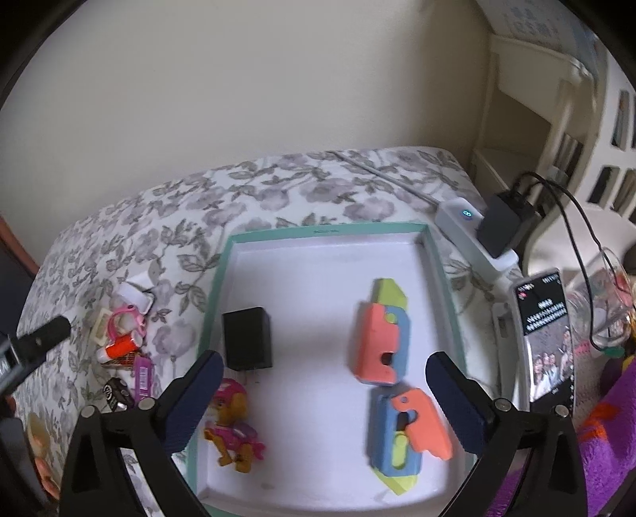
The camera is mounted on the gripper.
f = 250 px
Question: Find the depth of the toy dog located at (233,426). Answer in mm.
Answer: 161

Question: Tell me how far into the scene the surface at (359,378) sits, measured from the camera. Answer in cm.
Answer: 18.2

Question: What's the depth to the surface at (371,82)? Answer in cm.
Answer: 31.9

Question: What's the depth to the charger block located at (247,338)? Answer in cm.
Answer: 19.9

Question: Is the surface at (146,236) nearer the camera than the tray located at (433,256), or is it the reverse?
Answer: tray located at (433,256)

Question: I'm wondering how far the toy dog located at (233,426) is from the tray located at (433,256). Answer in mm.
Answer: 247

